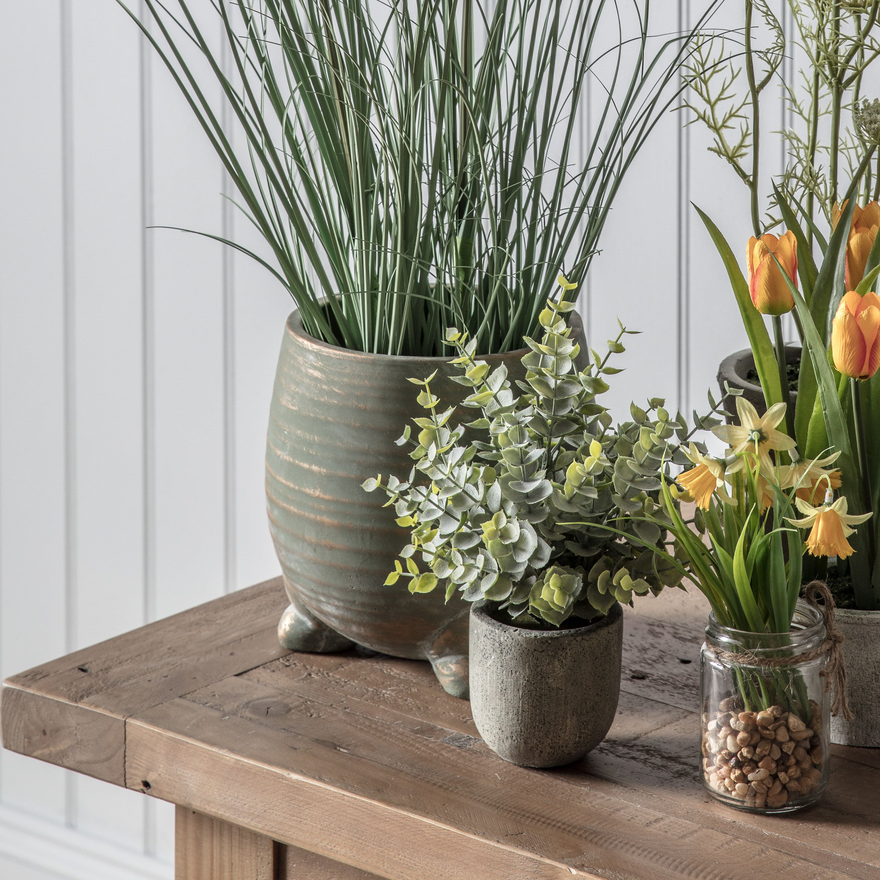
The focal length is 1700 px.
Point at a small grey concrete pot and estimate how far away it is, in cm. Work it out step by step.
Pixel: (544, 686)
Opposite edges: (472, 700), (619, 672)
Size in pixels = √((619 - 472)² + (700 - 672)²) = 150 px
Real size ≈ 9.0 cm
Distance = focal length × real size / size in pixels = 1700 × 9.0 / 150 = 102.0 cm
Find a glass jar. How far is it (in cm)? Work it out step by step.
Pixel: (765, 715)
Opposite edges: (763, 812), (800, 599)
Size in pixels = √((800 - 763)² + (812 - 599)²) = 216 px
Real size ≈ 12.4 cm
Distance = focal length × real size / size in pixels = 1700 × 12.4 / 216 = 97.6 cm
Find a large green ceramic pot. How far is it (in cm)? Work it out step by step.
Pixel: (345, 517)
Opposite edges: (295, 311), (374, 649)
Size in pixels = √((374 - 295)² + (649 - 311)²) = 347 px
Real size ≈ 22.6 cm
Distance = focal length × real size / size in pixels = 1700 × 22.6 / 347 = 110.7 cm
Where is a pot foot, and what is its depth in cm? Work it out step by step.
Pixel: (308, 633)
Opposite edges: (279, 620), (350, 647)
Size in pixels = √((350 - 279)² + (647 - 620)²) = 76 px
Real size ≈ 5.4 cm
Distance = focal length × real size / size in pixels = 1700 × 5.4 / 76 = 120.8 cm
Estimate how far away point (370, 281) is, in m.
1.133
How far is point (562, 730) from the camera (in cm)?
101.7
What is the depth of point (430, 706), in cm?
112.0
